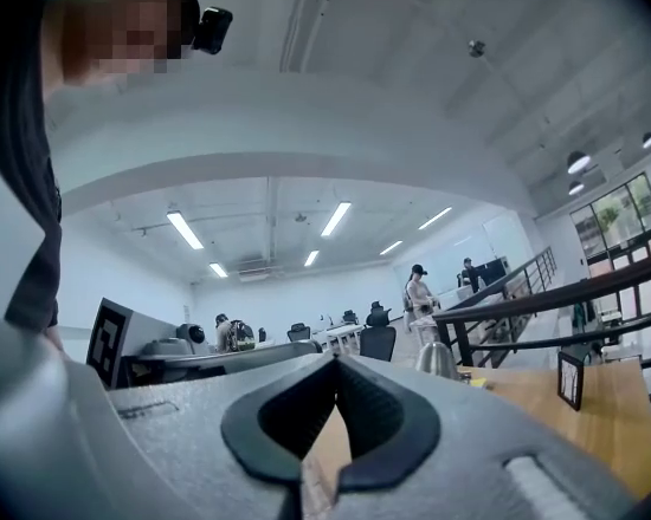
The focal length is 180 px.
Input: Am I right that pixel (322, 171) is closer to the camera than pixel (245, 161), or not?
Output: No
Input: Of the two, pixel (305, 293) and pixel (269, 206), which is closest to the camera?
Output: Pixel (269, 206)
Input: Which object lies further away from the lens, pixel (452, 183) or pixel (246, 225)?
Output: Pixel (246, 225)
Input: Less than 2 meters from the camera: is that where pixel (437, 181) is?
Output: Yes
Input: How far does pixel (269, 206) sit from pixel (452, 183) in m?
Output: 2.97 meters
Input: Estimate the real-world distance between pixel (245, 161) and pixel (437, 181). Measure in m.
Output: 1.66 meters
